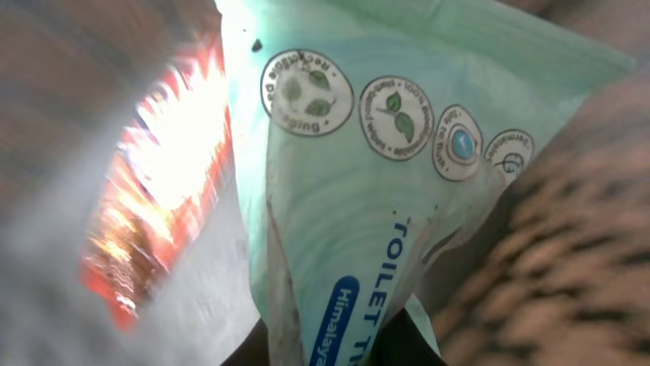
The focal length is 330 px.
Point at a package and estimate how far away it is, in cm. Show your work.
Pixel: (158, 197)
Opposite edges: (115, 317), (216, 34)
Apparent size = sqrt((216 - 115)^2 + (317 - 34)^2) = 300 px
Real size: about 18.6 cm
Depth = focal length * real size / apparent size = 330 * 18.6 / 300 = 20.5 cm
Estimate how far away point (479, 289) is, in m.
0.192
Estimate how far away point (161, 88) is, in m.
0.195
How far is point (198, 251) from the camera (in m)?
0.206
